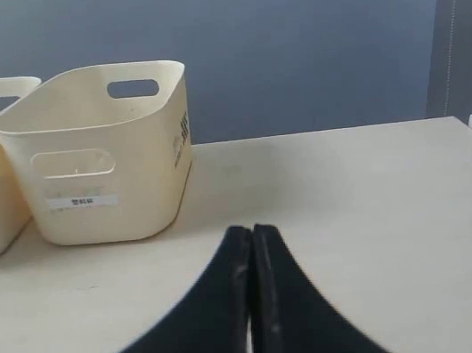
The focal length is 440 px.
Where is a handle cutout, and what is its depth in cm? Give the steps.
Position in the image: (79, 163)
Opposite edges: (33, 167), (114, 160)
Span in pixels = sqrt((114 - 33)**2 + (167 - 160)**2) = 81 px
True span ~ 7.8 cm
Depth = focal length * true span / span in pixels = 440 * 7.8 / 81 = 42.4 cm
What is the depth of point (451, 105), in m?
0.97
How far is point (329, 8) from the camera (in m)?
0.90
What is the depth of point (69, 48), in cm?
89.2
